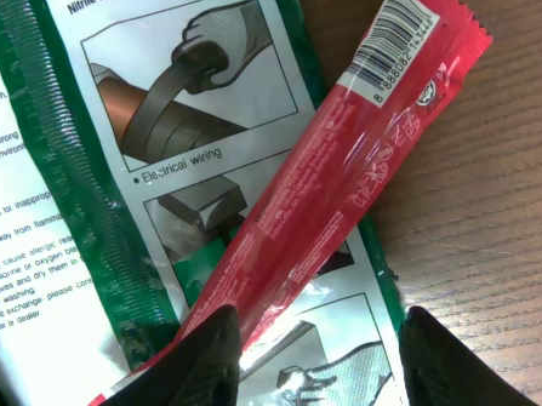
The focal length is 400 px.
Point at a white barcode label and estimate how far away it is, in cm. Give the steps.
Pixel: (401, 29)
Edge pixels: (362, 96), (417, 0)
Apparent span = √((417 − 362)² + (96 − 0)²) = 111 px
Real span ≈ 2.9 cm
Depth = focal length × real span ÷ apparent span = 400 × 2.9 ÷ 111 = 10.5 cm
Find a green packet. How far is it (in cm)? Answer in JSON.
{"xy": [126, 90], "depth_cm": 10.7}
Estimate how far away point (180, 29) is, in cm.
10.6
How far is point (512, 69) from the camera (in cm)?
11.3
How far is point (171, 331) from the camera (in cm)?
11.5
